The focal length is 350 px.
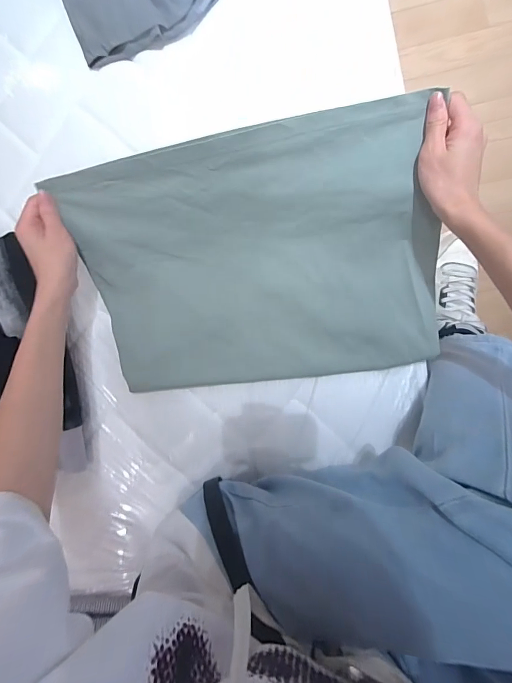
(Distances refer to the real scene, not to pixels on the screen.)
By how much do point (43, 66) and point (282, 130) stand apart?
1.374ft

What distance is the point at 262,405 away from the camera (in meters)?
0.52

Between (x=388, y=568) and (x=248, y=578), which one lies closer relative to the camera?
(x=388, y=568)

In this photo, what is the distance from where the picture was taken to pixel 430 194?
340mm

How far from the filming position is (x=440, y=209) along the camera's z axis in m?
0.34

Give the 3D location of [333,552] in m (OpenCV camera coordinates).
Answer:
(0.070, 0.182, 0.349)

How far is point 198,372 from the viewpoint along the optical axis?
48.1 centimetres

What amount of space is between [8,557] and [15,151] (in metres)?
0.52

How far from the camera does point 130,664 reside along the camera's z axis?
10.82 inches

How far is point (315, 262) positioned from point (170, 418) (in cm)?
31.1

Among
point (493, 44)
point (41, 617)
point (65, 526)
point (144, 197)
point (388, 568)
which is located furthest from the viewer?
point (493, 44)

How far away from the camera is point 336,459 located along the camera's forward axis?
516 millimetres

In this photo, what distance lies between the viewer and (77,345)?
52.7 centimetres

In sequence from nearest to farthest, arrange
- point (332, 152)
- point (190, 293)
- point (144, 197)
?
point (332, 152) < point (144, 197) < point (190, 293)

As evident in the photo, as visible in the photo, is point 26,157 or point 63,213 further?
point 26,157

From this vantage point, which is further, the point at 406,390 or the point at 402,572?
the point at 406,390

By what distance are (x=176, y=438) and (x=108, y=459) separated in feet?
0.36

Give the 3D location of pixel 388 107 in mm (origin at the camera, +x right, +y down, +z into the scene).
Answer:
(139, -249, 325)

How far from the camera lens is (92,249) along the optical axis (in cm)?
44.5

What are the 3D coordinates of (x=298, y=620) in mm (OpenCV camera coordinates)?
(40, 251, 374)

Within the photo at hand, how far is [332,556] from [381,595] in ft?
0.16

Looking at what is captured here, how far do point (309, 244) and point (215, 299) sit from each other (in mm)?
143

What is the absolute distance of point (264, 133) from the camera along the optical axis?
34.3 centimetres
